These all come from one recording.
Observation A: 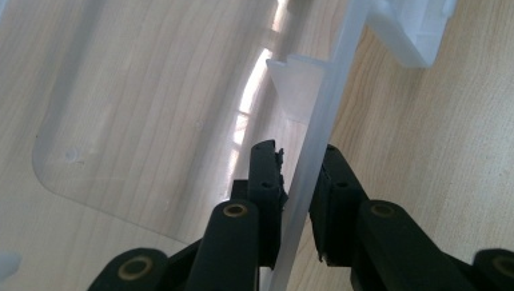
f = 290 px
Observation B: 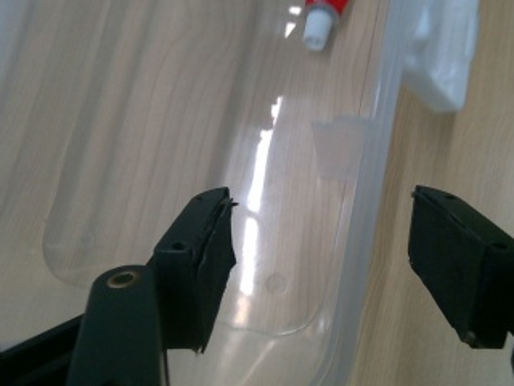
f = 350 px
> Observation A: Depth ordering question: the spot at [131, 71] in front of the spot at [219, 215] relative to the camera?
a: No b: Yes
a
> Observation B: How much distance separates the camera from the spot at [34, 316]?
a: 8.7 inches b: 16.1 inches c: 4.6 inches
a
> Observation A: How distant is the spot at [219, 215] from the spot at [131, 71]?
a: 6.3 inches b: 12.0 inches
a
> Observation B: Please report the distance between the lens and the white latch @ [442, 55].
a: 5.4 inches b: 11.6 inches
a
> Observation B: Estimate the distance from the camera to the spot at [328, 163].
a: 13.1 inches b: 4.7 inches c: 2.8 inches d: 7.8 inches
d
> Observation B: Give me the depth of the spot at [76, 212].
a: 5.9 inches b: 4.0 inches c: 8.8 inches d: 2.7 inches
c
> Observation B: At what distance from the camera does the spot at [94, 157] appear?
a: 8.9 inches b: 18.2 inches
a
